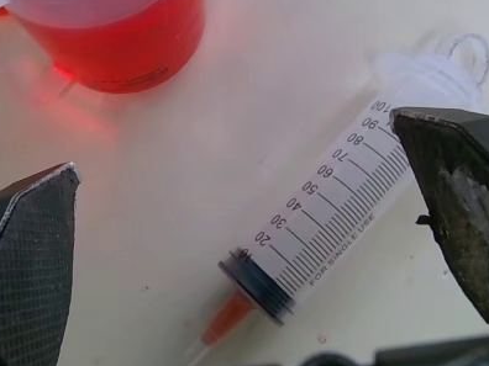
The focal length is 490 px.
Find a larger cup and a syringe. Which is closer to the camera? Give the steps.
Larger cup: pixel (119, 26), depth: about 15.9 cm
Syringe: pixel (361, 175), depth: about 21.2 cm
Depths: 15.9 < 21.2
Closer: larger cup
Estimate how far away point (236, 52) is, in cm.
23.0
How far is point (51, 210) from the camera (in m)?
0.089
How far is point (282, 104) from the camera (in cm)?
22.4
